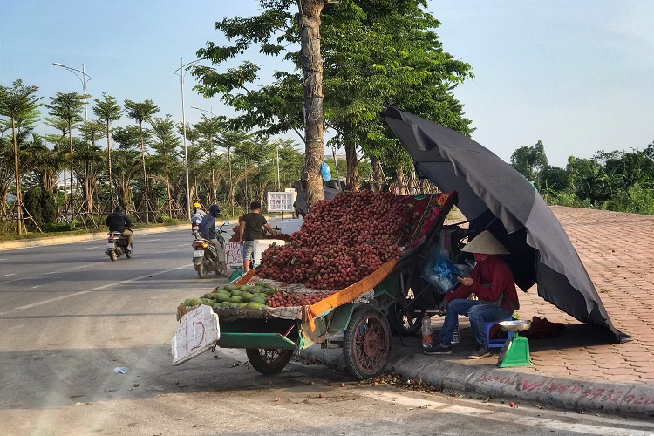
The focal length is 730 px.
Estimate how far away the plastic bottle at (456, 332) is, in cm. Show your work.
Edges: (456, 321), (456, 344)
True span ≈ 23.5 cm
Apparent span = 344 − 321 = 23 px
Distance = focal length × true span ÷ apparent span = 730 × 23.5 ÷ 23 = 745.9 cm
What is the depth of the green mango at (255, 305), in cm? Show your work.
Edges: (246, 305), (266, 305)
True span ≈ 17.2 cm
Apparent span = 266 − 246 = 20 px
Distance = focal length × true span ÷ apparent span = 730 × 17.2 ÷ 20 = 627.8 cm
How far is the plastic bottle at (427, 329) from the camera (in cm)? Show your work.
Edges: (425, 314), (427, 348)
True span ≈ 34.5 cm
Apparent span = √((427 − 425)² + (348 − 314)²) = 34 px
Distance = focal length × true span ÷ apparent span = 730 × 34.5 ÷ 34 = 740.7 cm
